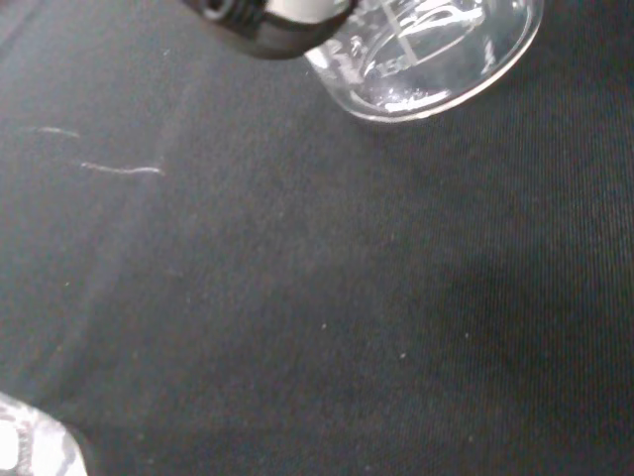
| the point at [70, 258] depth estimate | 9 inches |
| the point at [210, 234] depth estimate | 7 inches |
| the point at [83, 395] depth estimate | 7 inches |
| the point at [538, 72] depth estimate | 6 inches |
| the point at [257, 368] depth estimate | 6 inches |
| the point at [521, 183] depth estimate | 5 inches |
